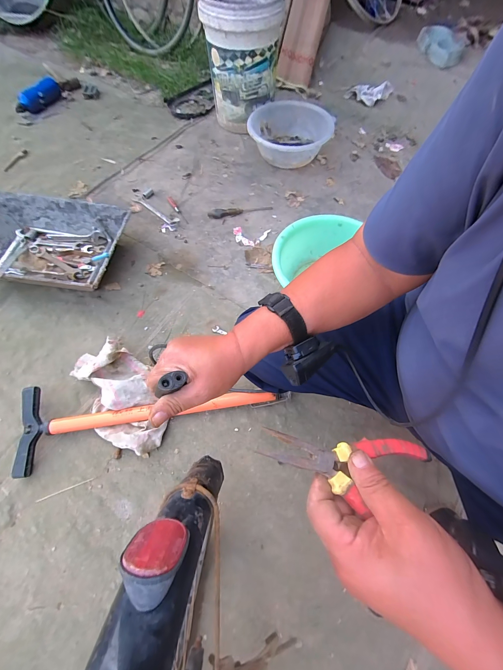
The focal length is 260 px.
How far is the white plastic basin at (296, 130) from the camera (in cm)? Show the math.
Endpoints: (247, 129), (334, 129)
True span ≈ 36.8 cm
Apparent span = 334 - 247 = 87 px
Distance from the camera = focal length × true span / apparent span = 260 × 36.8 / 87 = 110.0 cm
